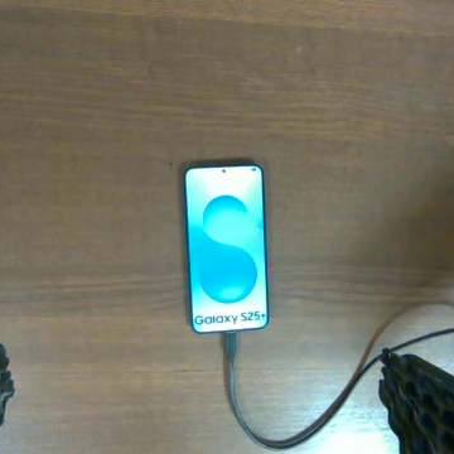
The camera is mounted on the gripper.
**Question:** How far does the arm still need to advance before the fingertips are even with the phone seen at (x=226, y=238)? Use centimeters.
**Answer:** Roughly 27.4 centimeters.

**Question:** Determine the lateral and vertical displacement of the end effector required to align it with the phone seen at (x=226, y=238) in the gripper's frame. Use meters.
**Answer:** The gripper should go 0.021 meters right and 0.108 meters down.

